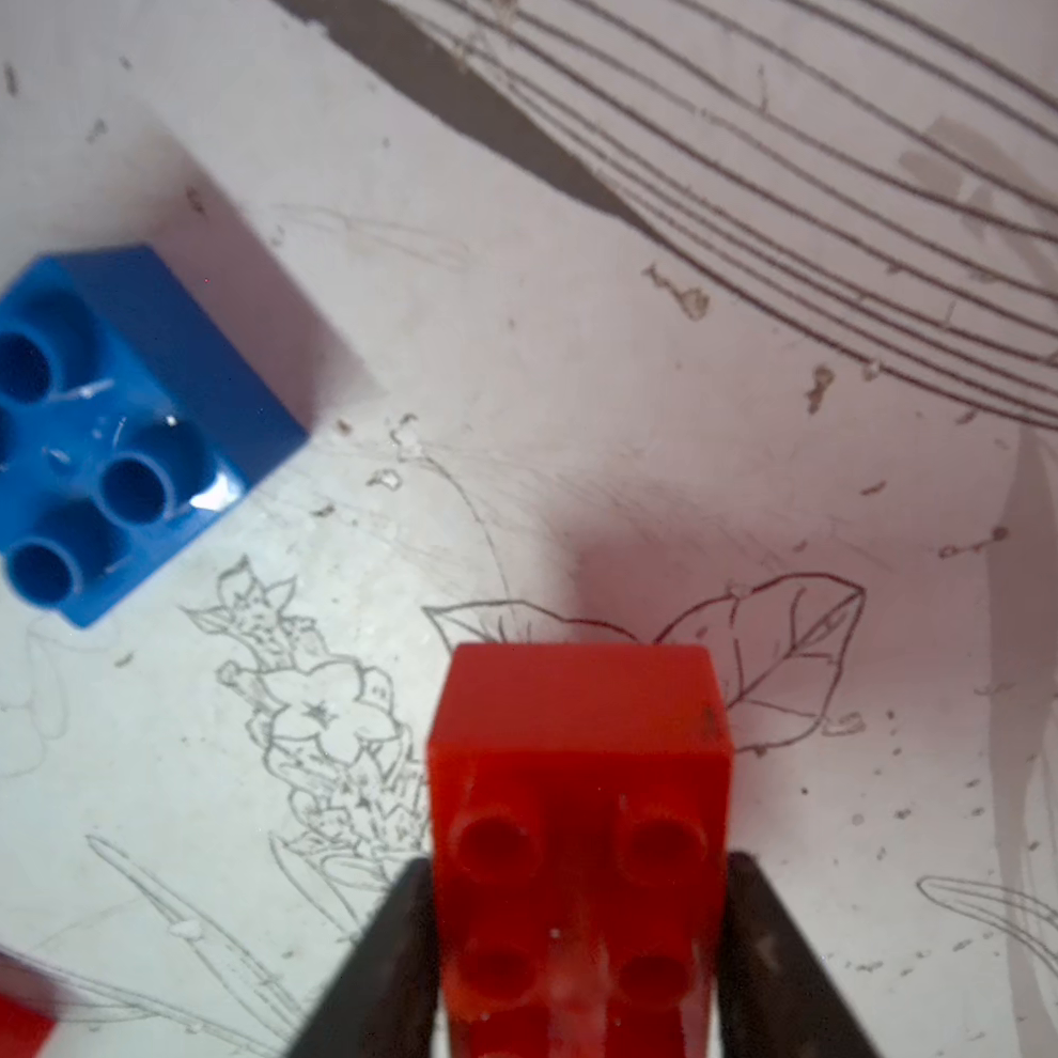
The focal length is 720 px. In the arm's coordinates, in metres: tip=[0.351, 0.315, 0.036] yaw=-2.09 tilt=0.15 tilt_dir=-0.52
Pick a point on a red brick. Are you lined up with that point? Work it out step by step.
Red brick: pixel (575, 859)
Spot straight below the gripper: (585, 898)
Gap right in the image ≈ -0.001 m
Gap up in the image ≈ 0.018 m
Image right, in the arm's axes = (cos(yaw), sin(yaw)) = (cos(-2.09), sin(-2.09)) = (-0.496, -0.868)
Image up, in the arm's axes = (-sin(yaw), cos(yaw)) = (0.868, -0.496)
Move = gap right * image right + gap up * image up = -0.001 * (-0.496, -0.868) + 0.018 * (0.868, -0.496) = (0.016, -0.008) m
Goal = tip + move = (0.351, 0.315) + (0.016, -0.008) = (0.367, 0.307) m
Distance to move = sqrt(0.016^2 + (-0.008)^2) = 0.018 m
Lined up (within 0.02 m)? 0.018 < 0.02, so yes
